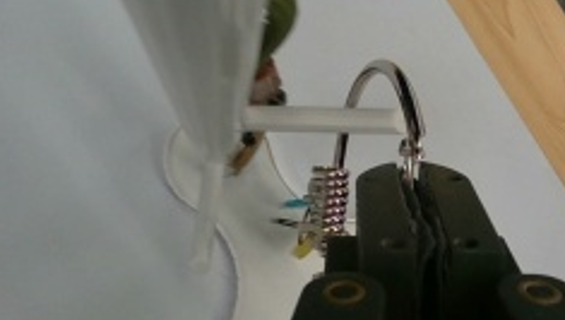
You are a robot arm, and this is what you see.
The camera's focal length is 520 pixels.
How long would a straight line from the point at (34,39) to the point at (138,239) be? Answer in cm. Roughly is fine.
The distance separating the point at (34,39) and the point at (138,239) is roughly 12 centimeters.
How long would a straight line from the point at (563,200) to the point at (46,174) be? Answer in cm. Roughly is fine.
The distance separating the point at (563,200) and the point at (46,174) is roughly 30 centimeters.
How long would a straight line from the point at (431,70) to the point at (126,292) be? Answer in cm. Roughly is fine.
The distance separating the point at (431,70) and the point at (126,292) is roughly 22 centimeters.
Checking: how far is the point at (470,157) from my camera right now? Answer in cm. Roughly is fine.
The range from the camera to the point at (470,157) is 31 centimeters.
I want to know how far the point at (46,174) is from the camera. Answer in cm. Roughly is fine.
The point at (46,174) sits 29 centimeters from the camera.
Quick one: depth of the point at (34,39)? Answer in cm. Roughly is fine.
The distance between the lens and the point at (34,39) is 30 centimeters.
